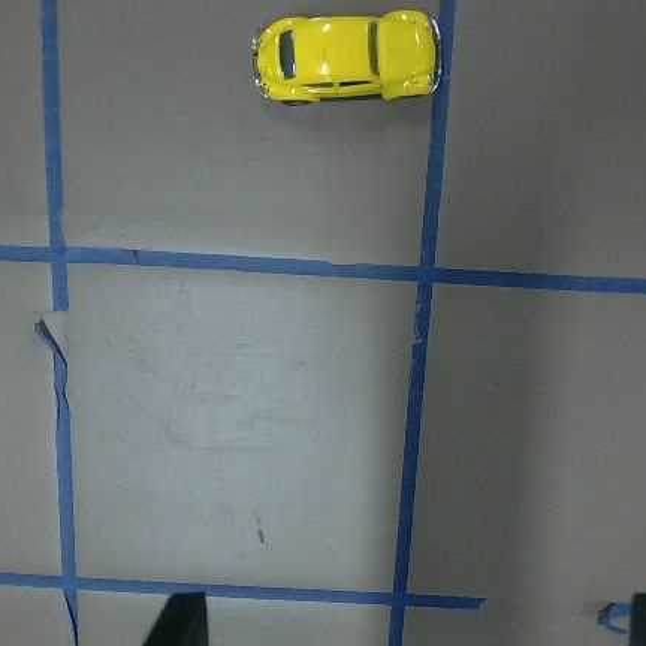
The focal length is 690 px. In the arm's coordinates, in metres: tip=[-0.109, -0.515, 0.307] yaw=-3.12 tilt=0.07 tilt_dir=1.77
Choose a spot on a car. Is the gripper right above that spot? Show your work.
Car: at (311, 60)
Going straight down, the gripper lands at: (375, 364)
Offset right in the picture ≈ -0.036 m
Offset up in the picture ≈ 0.186 m
Picture right, in the arm's axes = (cos(yaw), sin(yaw)) = (cos(-3.12), sin(-3.12)) = (-1.000, -0.022)
Picture up, in the arm's axes = (-sin(yaw), cos(yaw)) = (0.022, -1.000)
Move = offset right * picture right + offset up * picture up = -0.036 * (-1.000, -0.022) + 0.186 * (0.022, -1.000) = (0.040, -0.185) m
Goal = tip + move = (-0.109, -0.515) + (0.040, -0.185) = (-0.069, -0.700) m
Distance to move = sqrt(0.040^2 + (-0.185)^2) = 0.189 m
Lined up (within 0.02 m)? 0.189 >= 0.02, so no
